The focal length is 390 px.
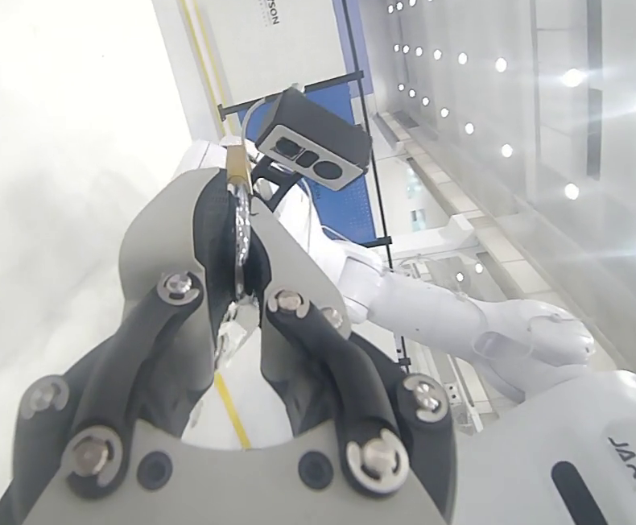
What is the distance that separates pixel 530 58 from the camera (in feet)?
18.954

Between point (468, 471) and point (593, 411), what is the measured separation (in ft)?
0.445

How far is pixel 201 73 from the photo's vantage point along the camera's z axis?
2.848 metres

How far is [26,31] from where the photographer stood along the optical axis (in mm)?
281

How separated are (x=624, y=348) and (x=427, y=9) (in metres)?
6.694

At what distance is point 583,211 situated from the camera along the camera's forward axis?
18.100 feet

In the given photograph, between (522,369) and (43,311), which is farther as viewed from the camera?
(522,369)

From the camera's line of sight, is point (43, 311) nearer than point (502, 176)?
Yes

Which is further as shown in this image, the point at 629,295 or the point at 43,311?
the point at 629,295

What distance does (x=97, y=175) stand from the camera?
0.376 metres

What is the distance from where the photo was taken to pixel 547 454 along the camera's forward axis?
42.2cm

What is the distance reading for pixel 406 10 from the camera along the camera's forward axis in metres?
7.660

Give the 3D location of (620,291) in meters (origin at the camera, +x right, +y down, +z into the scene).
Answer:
(3.571, 0.335, 5.170)

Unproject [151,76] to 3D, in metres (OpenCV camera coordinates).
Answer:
(-0.258, -0.291, 0.541)

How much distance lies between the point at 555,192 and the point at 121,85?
6.581 meters

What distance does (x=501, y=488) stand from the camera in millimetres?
429

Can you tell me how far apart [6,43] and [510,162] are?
741.1cm

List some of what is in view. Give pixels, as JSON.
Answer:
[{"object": "padlock", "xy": [233, 168]}]
